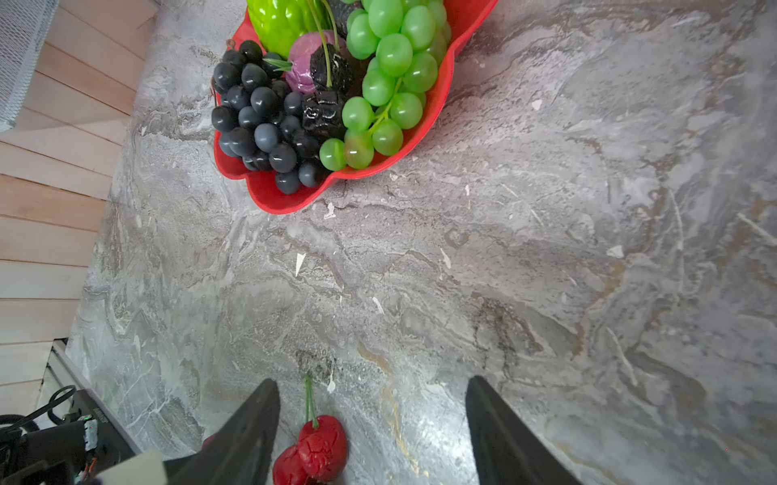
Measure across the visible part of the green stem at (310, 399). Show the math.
True size ≈ 3.6 cm
Edge pixels: (306, 375), (315, 428)
Size in the image = sqrt((315 - 306)^2 + (428 - 375)^2) = 54 px
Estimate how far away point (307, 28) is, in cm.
21.5
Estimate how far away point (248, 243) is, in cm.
27.2
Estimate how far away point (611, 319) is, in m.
0.125
